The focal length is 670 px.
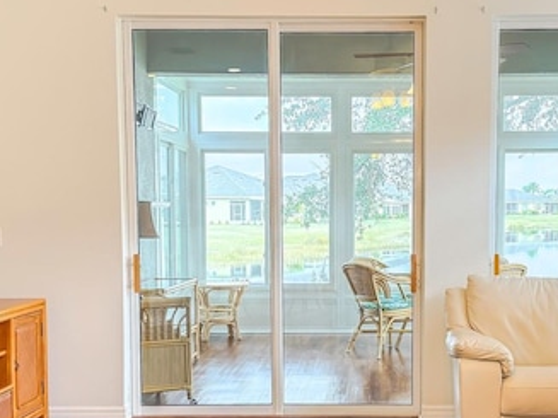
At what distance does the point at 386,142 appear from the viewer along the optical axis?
173 inches

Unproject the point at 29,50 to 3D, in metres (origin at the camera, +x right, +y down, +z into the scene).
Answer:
(-1.54, -0.98, 4.52)

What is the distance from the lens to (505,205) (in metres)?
4.27

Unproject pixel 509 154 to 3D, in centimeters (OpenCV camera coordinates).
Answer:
(151, -36, 428)

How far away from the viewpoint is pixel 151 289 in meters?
4.57

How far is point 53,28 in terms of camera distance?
4.51m

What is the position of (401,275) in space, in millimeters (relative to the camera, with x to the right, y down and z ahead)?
(816, 441, 4347)

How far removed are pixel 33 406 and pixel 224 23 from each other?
8.64ft

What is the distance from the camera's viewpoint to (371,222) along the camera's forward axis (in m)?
4.39

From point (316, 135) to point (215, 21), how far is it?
967mm

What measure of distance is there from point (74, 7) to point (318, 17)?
1527mm

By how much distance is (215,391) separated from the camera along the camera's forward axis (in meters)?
4.48

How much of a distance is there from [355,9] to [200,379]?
2617 millimetres

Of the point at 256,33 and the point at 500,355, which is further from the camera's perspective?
the point at 256,33

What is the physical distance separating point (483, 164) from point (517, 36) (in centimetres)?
86

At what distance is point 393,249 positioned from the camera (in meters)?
4.37

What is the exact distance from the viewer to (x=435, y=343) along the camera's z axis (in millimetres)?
4194

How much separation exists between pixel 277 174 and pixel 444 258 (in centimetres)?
122

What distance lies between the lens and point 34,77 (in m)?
4.51

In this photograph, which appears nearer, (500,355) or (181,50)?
(500,355)
